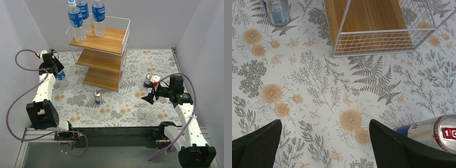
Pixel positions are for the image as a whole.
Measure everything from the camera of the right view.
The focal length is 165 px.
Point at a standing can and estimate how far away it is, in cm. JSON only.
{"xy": [277, 10], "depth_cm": 33.6}
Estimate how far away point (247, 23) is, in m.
0.379
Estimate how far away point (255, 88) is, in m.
0.338
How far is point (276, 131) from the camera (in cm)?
13.5
